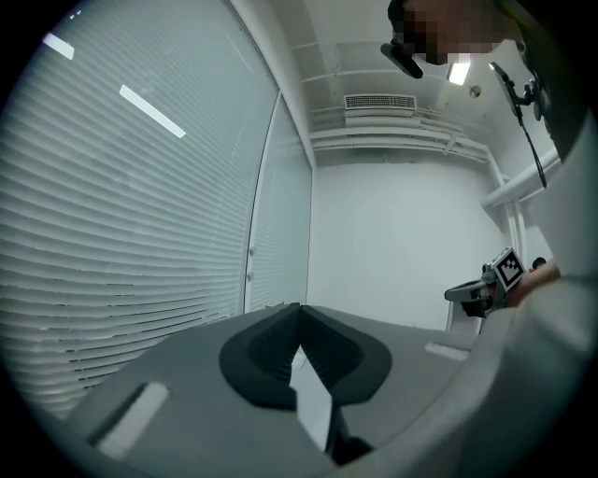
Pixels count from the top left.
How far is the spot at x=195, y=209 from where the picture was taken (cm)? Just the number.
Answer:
35.9
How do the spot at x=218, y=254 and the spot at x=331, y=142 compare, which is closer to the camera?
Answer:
spot at x=218, y=254
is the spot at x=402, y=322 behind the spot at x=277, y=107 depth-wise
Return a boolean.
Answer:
true
